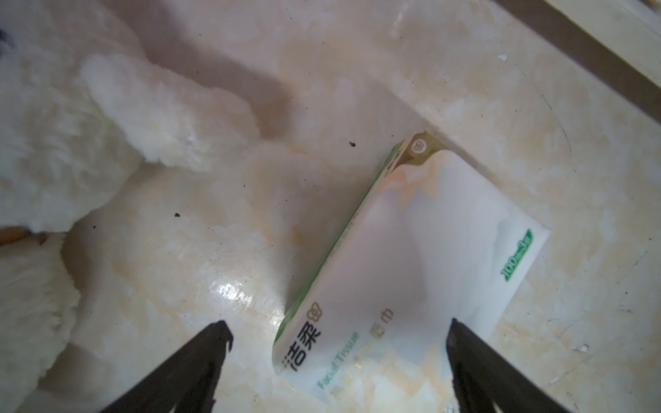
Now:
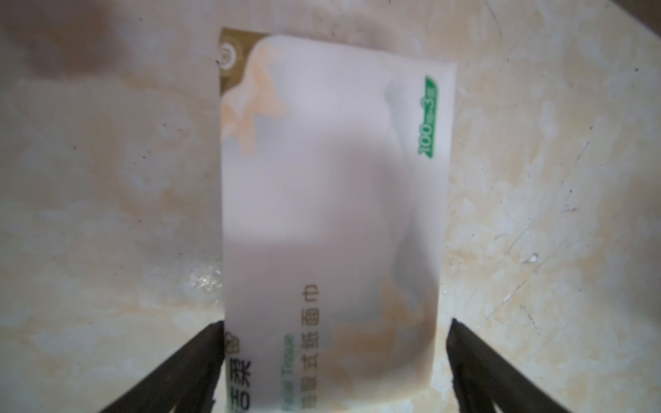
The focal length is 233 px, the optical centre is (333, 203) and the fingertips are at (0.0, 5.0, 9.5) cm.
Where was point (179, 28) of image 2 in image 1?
[330, 117]
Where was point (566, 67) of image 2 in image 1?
[629, 184]
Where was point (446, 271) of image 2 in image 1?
[499, 340]
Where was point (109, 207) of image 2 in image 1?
[254, 231]
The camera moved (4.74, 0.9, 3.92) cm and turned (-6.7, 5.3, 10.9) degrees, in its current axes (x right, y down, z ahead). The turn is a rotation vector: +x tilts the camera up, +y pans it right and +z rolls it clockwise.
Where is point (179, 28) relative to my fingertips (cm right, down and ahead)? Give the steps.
Same point in image 1: (330, 117)
Lens distortion: small
Corrected for the turn = (330, 117) rotated by (6.7, -5.3, -10.9) degrees = (288, 88)
Shift in x = 288 - 179 = 109 px
Pixels from centre = 288 - 333 = -45 px
Depth = (focal length * move right - pixels from centre * move ahead) / shift = (233 * 4.74 - (-45) * 3.92) / 109 = (1104.42 - (-176.4)) / 109 = 1280.82 / 109 = 11.8 cm
Right of the camera: about -7.9 cm
Down from the camera: about -8.4 cm
From the fingertips = (right, down, depth) - fingertips = (-7.9, -8.4, 11.8) - (0.0, 5.0, 9.5) = (-7.9, -13.4, 2.3) cm
Between the fingers? no
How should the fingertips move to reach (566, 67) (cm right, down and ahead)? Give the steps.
Same point in image 1: (629, 184)
Lens distortion: small, but non-square pixels can throw off triangulation
Estimated depth: about 16.1 cm
Right of the camera: about 16.2 cm
Down from the camera: about -8.9 cm
From the fingertips = (right, down, depth) - fingertips = (16.2, -8.9, 16.1) - (0.0, 5.0, 9.5) = (16.2, -13.9, 6.6) cm
Between the fingers? no
